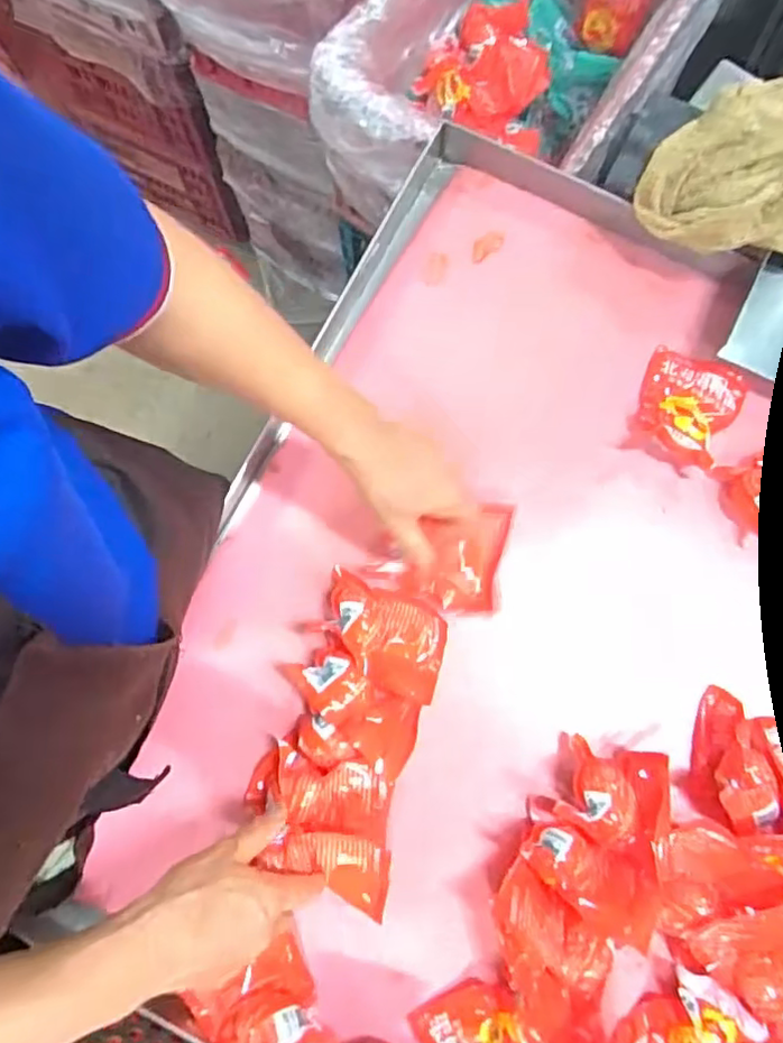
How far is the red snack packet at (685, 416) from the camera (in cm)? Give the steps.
Edges: (717, 360), (672, 465)
Actual span ~ 10.3 cm
Span in the image = sqrt((717 - 672)**2 + (465 - 360)**2) = 114 px
Focal length ~ 680 px
Distance from the camera = focal length * actual span / span in the image = 680 * 10.3 / 114 = 61.4 cm
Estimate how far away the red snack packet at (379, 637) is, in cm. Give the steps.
Edges: (329, 607), (443, 654)
Actual span ~ 10.6 cm
Span in the image = sqrt((443 - 329)**2 + (654 - 607)**2) = 123 px
Distance from the camera = focal length * actual span / span in the image = 680 * 10.6 / 123 = 58.6 cm
